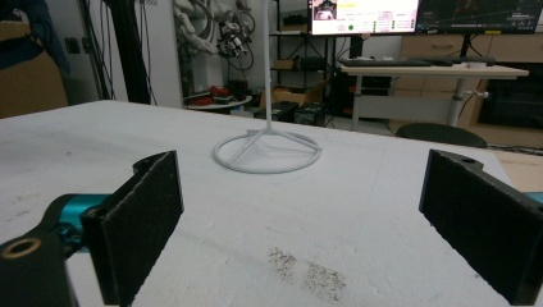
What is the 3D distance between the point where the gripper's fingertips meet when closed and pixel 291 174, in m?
0.188

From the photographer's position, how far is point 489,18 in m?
1.411

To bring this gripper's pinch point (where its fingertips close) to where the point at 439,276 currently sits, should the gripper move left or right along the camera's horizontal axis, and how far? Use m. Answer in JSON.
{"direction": "right", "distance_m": 0.094}

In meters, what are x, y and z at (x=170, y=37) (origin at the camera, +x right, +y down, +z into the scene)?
(-0.675, -0.777, 1.865)

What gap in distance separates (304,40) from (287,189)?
127.55 inches

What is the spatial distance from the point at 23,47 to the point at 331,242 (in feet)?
1.071

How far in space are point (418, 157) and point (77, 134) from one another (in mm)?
490

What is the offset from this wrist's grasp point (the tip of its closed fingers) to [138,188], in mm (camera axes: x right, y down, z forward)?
(-43, 3, -41)

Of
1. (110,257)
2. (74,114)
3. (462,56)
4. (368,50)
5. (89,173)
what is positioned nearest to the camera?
(110,257)

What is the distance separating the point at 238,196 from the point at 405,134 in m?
1.007

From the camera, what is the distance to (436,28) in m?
1.539

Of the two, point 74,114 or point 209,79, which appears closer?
point 74,114

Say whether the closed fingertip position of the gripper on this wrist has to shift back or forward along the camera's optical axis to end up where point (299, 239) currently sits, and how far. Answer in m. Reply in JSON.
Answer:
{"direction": "forward", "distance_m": 0.090}

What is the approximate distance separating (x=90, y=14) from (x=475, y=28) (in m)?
1.887

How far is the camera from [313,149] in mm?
366

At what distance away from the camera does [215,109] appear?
2327 millimetres

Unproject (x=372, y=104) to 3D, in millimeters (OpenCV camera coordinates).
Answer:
(665, -322, 1832)

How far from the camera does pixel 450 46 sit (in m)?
2.063

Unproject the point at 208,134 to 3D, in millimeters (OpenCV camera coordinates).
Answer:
(-96, -28, 426)

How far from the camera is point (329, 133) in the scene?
42.3cm

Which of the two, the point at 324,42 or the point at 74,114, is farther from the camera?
the point at 324,42

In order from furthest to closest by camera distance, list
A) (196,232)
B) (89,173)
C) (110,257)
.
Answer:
(89,173) > (196,232) > (110,257)

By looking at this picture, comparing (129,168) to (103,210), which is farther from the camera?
(129,168)

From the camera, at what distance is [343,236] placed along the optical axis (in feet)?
0.673

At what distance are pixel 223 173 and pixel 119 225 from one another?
0.796ft

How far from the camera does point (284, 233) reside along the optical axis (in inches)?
8.24

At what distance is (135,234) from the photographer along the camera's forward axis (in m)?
0.069
